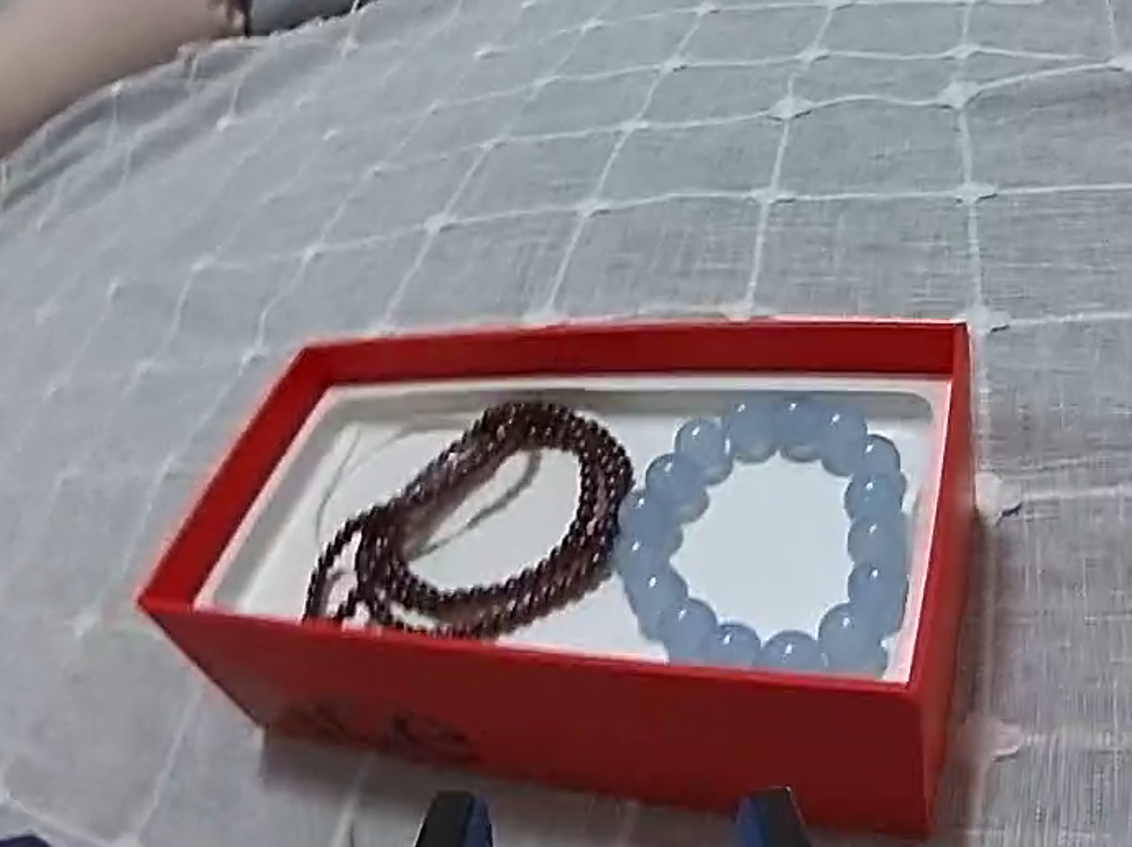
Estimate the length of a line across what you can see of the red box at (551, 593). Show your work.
Physical span ≈ 10.7 cm
Opposite edges: (531, 780), (581, 326)
Span in the image = √((581 - 531)² + (780 - 326)²) = 457 px
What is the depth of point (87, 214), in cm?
61.8
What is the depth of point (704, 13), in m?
0.491
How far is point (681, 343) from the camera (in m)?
0.230
